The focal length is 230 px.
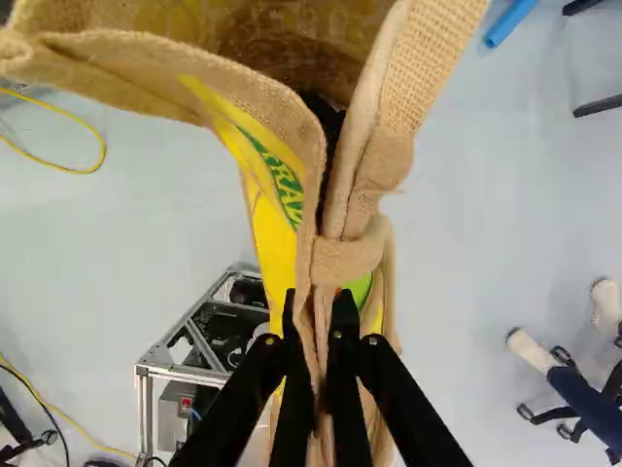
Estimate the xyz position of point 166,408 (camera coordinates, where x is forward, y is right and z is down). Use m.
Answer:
(0.532, -0.352, 0.388)

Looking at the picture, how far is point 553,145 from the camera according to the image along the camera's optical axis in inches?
34.35

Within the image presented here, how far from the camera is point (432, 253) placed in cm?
97.8

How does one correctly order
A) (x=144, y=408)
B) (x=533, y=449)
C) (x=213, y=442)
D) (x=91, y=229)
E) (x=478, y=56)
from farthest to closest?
(x=533, y=449) > (x=91, y=229) > (x=478, y=56) > (x=144, y=408) > (x=213, y=442)

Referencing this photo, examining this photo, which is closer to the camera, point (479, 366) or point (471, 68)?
point (471, 68)

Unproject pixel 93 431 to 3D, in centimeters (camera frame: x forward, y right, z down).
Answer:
(118.9, -120.3, 102.1)

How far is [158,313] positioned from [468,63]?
1.56 metres

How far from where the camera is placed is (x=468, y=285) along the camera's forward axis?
3.350 feet

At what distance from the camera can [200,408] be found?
554 millimetres

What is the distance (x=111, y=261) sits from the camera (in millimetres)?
951

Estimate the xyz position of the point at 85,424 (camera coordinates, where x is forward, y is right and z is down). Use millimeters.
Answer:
(1176, -1238, 975)

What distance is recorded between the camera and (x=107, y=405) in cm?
113.9

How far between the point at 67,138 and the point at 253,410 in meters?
1.23

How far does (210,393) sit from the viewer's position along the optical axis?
580 millimetres

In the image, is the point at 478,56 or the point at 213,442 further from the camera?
the point at 478,56

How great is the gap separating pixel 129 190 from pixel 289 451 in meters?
1.10

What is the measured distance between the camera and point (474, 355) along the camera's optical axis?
1.12 m

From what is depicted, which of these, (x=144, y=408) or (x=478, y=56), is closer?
(x=144, y=408)

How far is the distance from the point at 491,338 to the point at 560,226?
58.2cm

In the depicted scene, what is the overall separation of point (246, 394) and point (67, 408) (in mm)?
1832

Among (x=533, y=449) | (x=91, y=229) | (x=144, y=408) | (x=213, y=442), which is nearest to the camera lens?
(x=213, y=442)

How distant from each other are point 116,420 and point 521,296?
6.891 feet

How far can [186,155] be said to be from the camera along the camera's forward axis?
2.802ft
